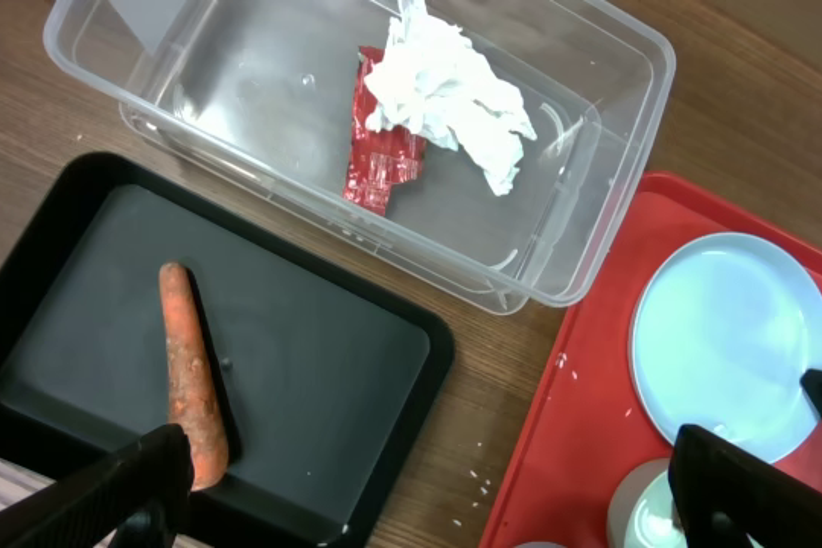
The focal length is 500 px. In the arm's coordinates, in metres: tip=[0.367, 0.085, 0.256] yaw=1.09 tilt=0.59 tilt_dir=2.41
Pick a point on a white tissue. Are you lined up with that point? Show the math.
White tissue: pixel (439, 90)
Where the gripper would land: (372, 361)
Gap right in the picture ≈ 0.039 m
Gap up in the picture ≈ 0.187 m
Picture right, in the arm's axes = (cos(yaw), sin(yaw)) = (cos(1.09), sin(1.09)) = (0.462, 0.887)
Picture up, in the arm's axes = (-sin(yaw), cos(yaw)) = (-0.887, 0.462)
Move = gap right * picture right + gap up * picture up = 0.039 * (0.462, 0.887) + 0.187 * (-0.887, 0.462) = (-0.148, 0.121) m
Target = tip + move = (0.367, 0.085) + (-0.148, 0.121) = (0.219, 0.206) m
Distance to move = sqrt((-0.148)^2 + 0.121^2) = 0.191 m
Lined up (within 0.02 m)? 0.191 >= 0.02, so no
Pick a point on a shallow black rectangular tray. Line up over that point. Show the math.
Shallow black rectangular tray: pixel (334, 355)
Where the gripper would land: (372, 361)
Gap right in the picture ≈ -0.027 m
Gap up in the picture ≈ 0.004 m
Picture right, in the arm's axes = (cos(yaw), sin(yaw)) = (cos(1.09), sin(1.09)) = (0.462, 0.887)
Picture up, in the arm's axes = (-sin(yaw), cos(yaw)) = (-0.887, 0.462)
Move = gap right * picture right + gap up * picture up = -0.027 * (0.462, 0.887) + 0.004 * (-0.887, 0.462) = (-0.016, -0.022) m
Target = tip + move = (0.367, 0.085) + (-0.016, -0.022) = (0.351, 0.063) m
Distance to move = sqrt((-0.016)^2 + (-0.022)^2) = 0.027 m
Lined up to begin with (within 0.02 m)? 0.027 >= 0.02, so no
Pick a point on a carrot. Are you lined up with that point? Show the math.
Carrot: pixel (195, 410)
Where the gripper would land: (372, 361)
Gap right in the picture ≈ -0.111 m
Gap up in the picture ≈ -0.030 m
Picture right, in the arm's axes = (cos(yaw), sin(yaw)) = (cos(1.09), sin(1.09)) = (0.462, 0.887)
Picture up, in the arm's axes = (-sin(yaw), cos(yaw)) = (-0.887, 0.462)
Move = gap right * picture right + gap up * picture up = -0.111 * (0.462, 0.887) + (-0.030) * (-0.887, 0.462) = (-0.025, -0.112) m
Target = tip + move = (0.367, 0.085) + (-0.025, -0.112) = (0.342, -0.027) m
Distance to move = sqrt((-0.025)^2 + (-0.112)^2) = 0.115 m
Lined up (within 0.02 m)? 0.115 >= 0.02, so no
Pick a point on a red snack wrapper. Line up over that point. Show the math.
Red snack wrapper: pixel (388, 151)
Where the gripper would land: (372, 361)
Gap right in the picture ≈ 0.006 m
Gap up in the picture ≈ 0.148 m
Picture right, in the arm's axes = (cos(yaw), sin(yaw)) = (cos(1.09), sin(1.09)) = (0.462, 0.887)
Picture up, in the arm's axes = (-sin(yaw), cos(yaw)) = (-0.887, 0.462)
Move = gap right * picture right + gap up * picture up = 0.006 * (0.462, 0.887) + 0.148 * (-0.887, 0.462) = (-0.129, 0.074) m
Target = tip + move = (0.367, 0.085) + (-0.129, 0.074) = (0.238, 0.159) m
Distance to move = sqrt((-0.129)^2 + 0.074^2) = 0.149 m
Lined up to begin with (within 0.02 m)? 0.149 >= 0.02, so no
